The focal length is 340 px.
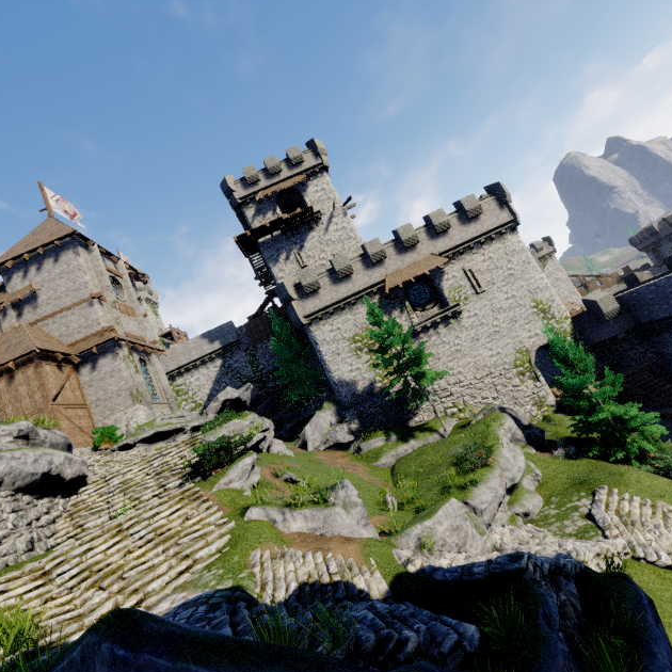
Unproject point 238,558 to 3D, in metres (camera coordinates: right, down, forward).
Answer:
(-2.32, 5.30, 8.13)

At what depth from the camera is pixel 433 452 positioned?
64.3ft

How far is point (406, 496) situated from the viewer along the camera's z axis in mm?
15753

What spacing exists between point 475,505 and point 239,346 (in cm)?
3304

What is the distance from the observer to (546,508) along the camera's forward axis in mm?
15021

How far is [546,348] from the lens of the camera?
28735 mm

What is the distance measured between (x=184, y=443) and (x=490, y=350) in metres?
22.7

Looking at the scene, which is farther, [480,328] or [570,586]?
[480,328]

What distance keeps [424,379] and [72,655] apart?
833 inches

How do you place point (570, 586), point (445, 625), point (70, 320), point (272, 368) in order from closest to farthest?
point (445, 625) → point (570, 586) → point (70, 320) → point (272, 368)

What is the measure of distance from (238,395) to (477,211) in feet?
83.6

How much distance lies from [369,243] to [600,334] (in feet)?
63.5

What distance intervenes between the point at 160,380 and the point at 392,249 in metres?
22.1

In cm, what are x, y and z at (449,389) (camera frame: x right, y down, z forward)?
(867, 408, 2597)

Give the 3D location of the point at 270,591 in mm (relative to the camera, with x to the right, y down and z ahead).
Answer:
(-1336, 5217, 6965)

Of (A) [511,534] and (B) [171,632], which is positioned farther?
(A) [511,534]

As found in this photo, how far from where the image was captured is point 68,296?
25.3 meters

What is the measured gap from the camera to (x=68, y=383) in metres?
22.8

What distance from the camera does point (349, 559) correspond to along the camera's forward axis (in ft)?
28.3

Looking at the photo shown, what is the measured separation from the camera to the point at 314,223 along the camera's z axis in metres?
35.4

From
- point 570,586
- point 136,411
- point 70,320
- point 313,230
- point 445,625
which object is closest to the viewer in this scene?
point 445,625

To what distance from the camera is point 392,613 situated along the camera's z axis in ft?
19.9

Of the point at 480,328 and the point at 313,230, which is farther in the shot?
the point at 313,230
